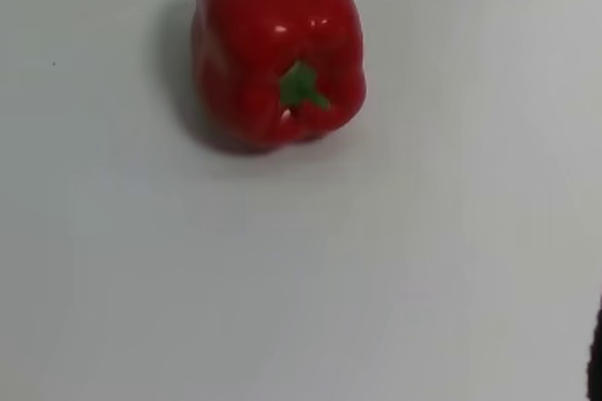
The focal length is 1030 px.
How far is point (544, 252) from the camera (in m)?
0.424
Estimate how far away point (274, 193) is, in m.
0.440
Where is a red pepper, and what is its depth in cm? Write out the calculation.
Location: (277, 40)
Opposite edges: (193, 55), (361, 42)
Size in the image = sqrt((361 - 193)^2 + (55 - 42)^2) = 169 px
True size: about 7.2 cm
Depth = focal length * true size / size in the image = 1030 * 7.2 / 169 = 43.9 cm
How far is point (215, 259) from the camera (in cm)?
42.0
